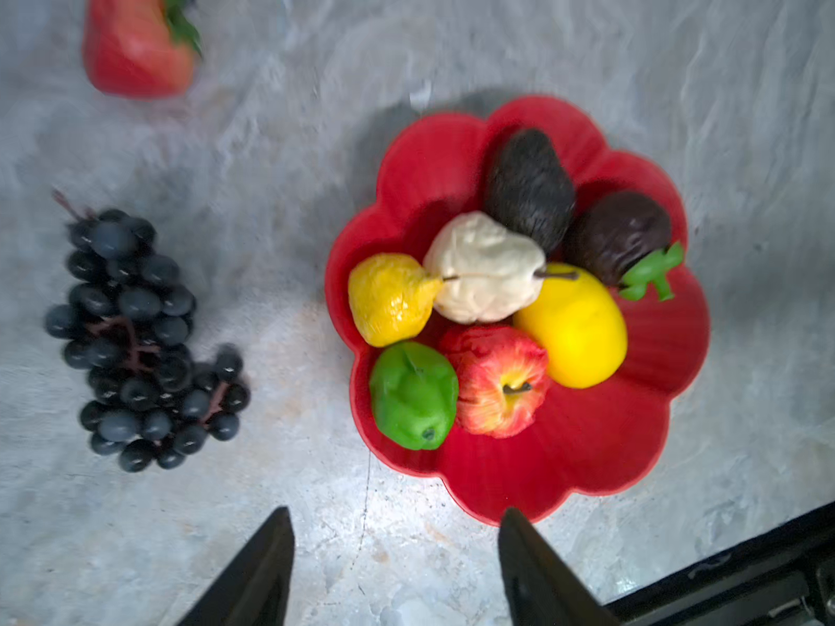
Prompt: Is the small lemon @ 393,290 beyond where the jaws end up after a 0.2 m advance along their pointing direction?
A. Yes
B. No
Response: B

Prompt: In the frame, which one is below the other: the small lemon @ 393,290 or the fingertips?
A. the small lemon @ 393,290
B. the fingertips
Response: B

